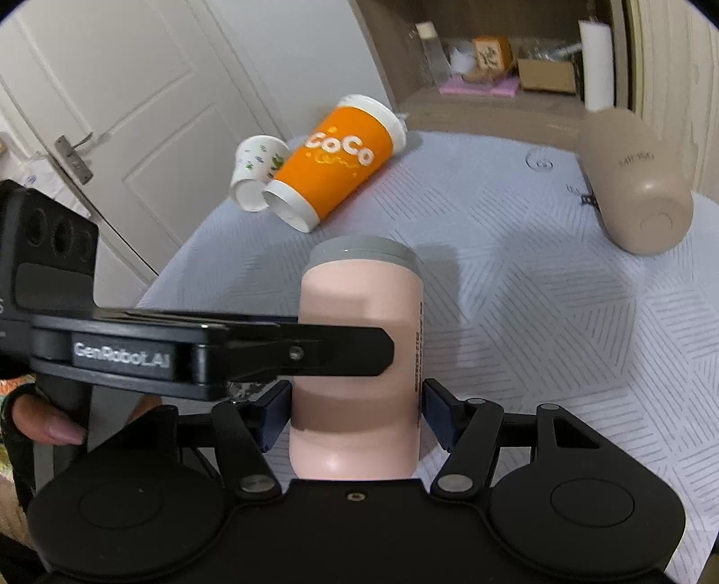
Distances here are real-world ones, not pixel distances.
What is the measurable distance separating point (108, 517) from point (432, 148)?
0.384 metres

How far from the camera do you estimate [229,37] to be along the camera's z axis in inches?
37.85

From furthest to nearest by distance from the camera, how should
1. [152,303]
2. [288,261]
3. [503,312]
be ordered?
[152,303]
[288,261]
[503,312]

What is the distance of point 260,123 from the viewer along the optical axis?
1.275 metres

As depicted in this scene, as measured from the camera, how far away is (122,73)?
2.369 ft

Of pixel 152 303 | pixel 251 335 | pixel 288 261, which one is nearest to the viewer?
pixel 251 335

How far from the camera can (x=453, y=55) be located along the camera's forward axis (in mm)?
593

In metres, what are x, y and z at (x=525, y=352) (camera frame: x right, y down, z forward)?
(0.100, 0.024, 0.177)

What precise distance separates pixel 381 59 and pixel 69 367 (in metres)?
0.730

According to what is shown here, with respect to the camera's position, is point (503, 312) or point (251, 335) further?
point (503, 312)

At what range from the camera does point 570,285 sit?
0.618 feet

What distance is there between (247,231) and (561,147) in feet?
1.731

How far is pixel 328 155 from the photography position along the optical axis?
0.900 ft

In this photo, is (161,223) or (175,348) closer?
(175,348)

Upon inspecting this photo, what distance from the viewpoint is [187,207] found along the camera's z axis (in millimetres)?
1159

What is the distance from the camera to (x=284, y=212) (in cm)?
30.9

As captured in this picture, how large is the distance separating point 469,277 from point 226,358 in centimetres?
18.3

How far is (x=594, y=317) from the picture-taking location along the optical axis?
169 millimetres

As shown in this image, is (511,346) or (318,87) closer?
(511,346)

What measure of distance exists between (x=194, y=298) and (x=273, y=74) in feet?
4.129

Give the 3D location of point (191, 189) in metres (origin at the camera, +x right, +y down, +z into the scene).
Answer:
(-0.644, -0.482, 1.142)

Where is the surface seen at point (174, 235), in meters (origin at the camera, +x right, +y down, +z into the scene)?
(-0.708, -0.298, 1.153)

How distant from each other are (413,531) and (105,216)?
1.293 metres
